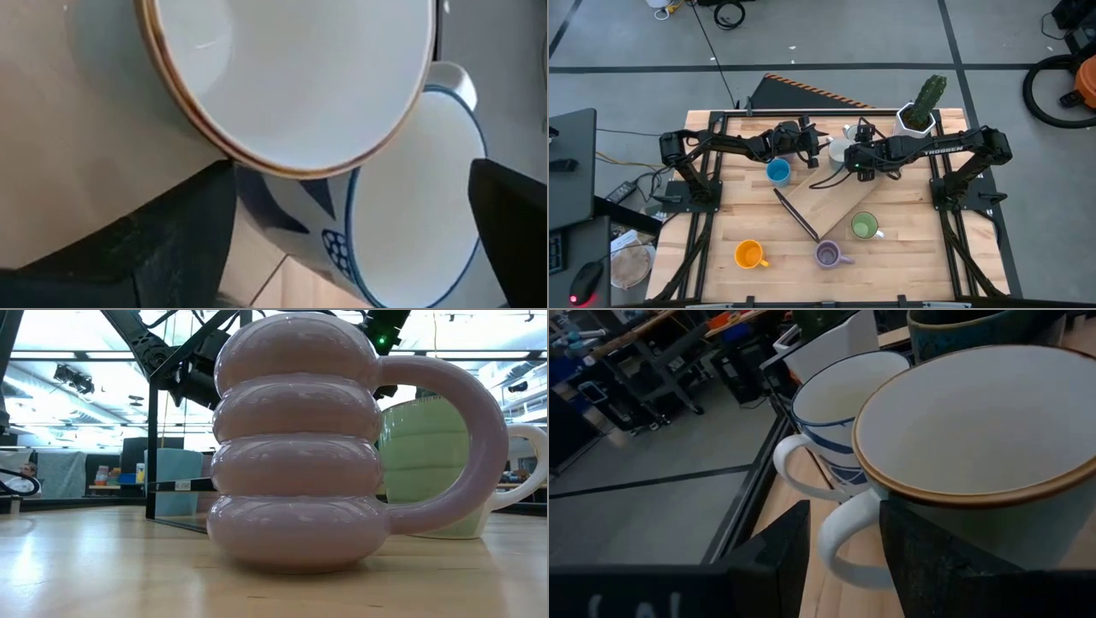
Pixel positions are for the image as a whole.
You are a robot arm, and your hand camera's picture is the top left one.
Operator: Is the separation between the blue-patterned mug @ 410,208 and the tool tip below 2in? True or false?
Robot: false
